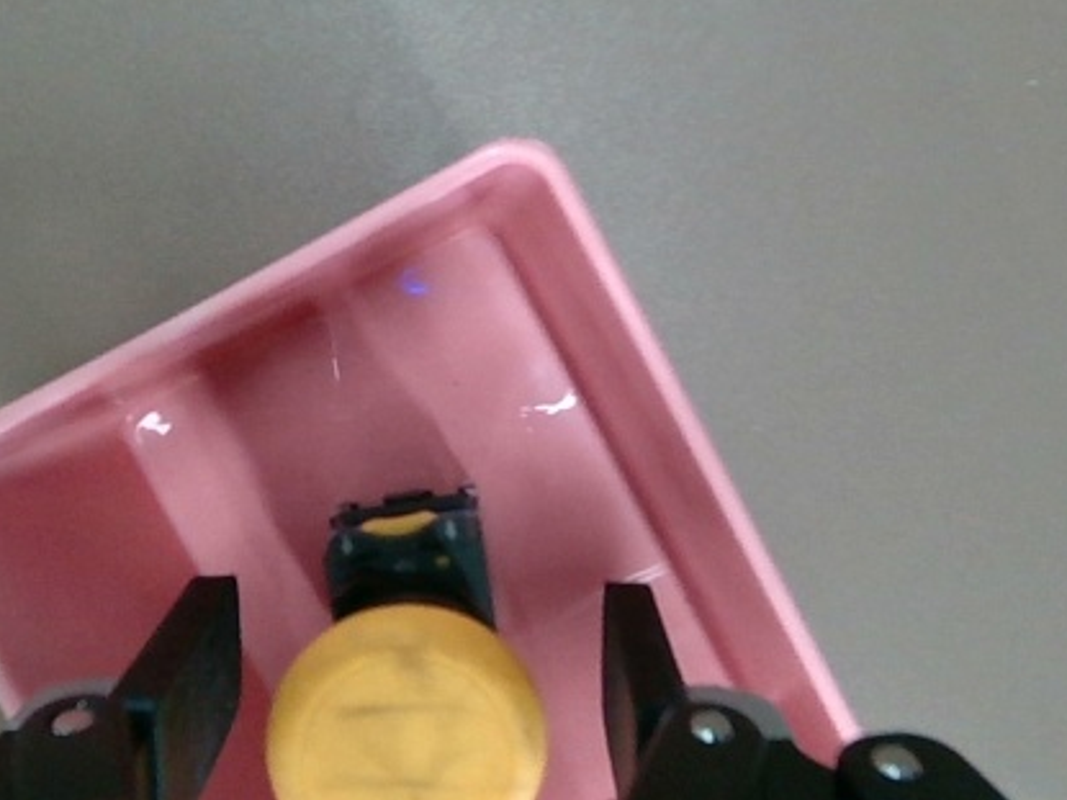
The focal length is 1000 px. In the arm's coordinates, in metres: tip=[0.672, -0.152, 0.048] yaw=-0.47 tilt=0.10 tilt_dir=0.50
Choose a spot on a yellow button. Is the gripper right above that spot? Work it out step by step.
Yellow button: pixel (410, 744)
Going straight down, the gripper lands at: (426, 633)
Gap right in the picture ≈ -0.002 m
Gap up in the picture ≈ -0.004 m
Picture right, in the arm's axes = (cos(yaw), sin(yaw)) = (cos(-0.47), sin(-0.47)) = (0.892, -0.453)
Picture up, in the arm's axes = (-sin(yaw), cos(yaw)) = (0.453, 0.892)
Move = gap right × picture right + gap up × picture up = -0.002 × (0.892, -0.453) + (-0.004) × (0.453, 0.892) = (-0.004, -0.003) m
Goal = tip + move = (0.672, -0.152) + (-0.004, -0.003) = (0.668, -0.155) m
Distance to move = √((-0.004)² + (-0.003)²) = 0.005 m
Lined up (within 0.02 m)? 0.005 < 0.02, so yes
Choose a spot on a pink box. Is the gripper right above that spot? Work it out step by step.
Pink box: pixel (453, 338)
Going straight down, the gripper lands at: (426, 633)
Gap right in the picture ≈ 0.007 m
Gap up in the picture ≈ 0.044 m
Picture right, in the arm's axes = (cos(yaw), sin(yaw)) = (cos(-0.47), sin(-0.47)) = (0.892, -0.453)
Picture up, in the arm's axes = (-sin(yaw), cos(yaw)) = (0.453, 0.892)
Move = gap right × picture right + gap up × picture up = 0.007 × (0.892, -0.453) + 0.044 × (0.453, 0.892) = (0.026, 0.036) m
Goal = tip + move = (0.672, -0.152) + (0.026, 0.036) = (0.698, -0.116) m
Distance to move = √(0.026² + 0.036²) = 0.044 m
Lined up (within 0.02 m)? 0.044 ≥ 0.02, so no
